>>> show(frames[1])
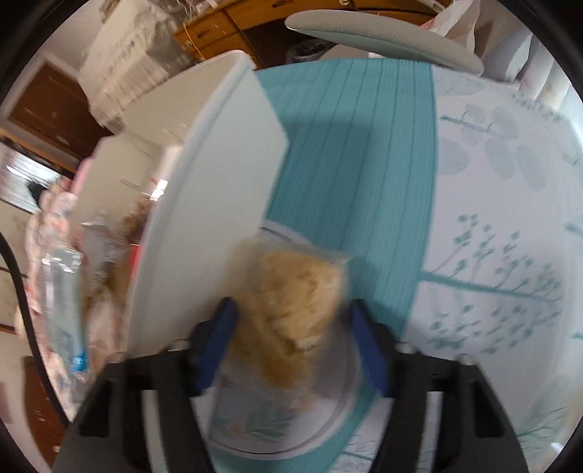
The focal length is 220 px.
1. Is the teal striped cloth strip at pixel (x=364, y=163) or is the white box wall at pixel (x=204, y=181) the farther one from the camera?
the teal striped cloth strip
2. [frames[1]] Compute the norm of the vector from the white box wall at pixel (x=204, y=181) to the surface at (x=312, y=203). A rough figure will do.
73 mm
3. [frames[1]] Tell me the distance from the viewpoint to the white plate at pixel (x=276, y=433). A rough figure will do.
114 mm
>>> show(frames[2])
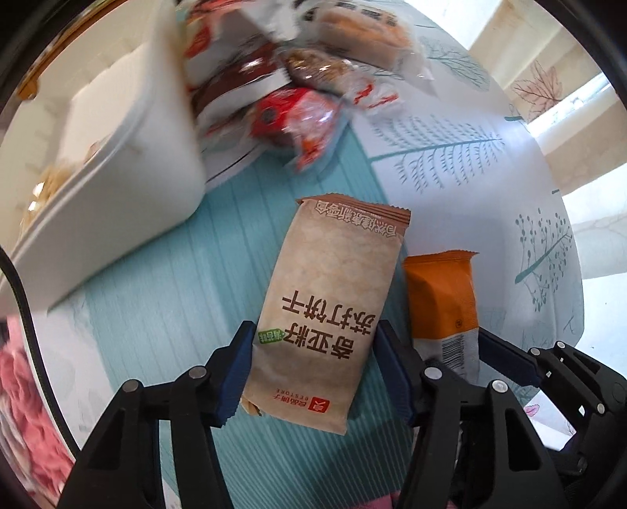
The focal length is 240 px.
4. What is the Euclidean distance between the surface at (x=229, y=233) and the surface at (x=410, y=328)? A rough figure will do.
111 mm
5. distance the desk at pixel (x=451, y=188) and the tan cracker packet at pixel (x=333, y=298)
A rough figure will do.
107 mm
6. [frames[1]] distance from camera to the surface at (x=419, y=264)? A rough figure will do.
112 mm
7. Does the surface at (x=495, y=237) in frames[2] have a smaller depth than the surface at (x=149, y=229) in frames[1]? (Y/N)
N
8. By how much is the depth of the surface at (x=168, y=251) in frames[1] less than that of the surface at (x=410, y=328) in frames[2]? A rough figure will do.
33 mm
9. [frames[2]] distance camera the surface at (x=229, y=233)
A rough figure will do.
123 mm
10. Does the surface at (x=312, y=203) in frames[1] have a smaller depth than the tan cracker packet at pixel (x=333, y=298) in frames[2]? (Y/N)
N
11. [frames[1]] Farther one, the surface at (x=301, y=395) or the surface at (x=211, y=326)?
the surface at (x=301, y=395)
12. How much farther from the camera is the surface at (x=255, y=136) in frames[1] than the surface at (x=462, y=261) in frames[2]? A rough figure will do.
20 mm
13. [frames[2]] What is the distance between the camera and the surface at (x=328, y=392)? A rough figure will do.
98 mm
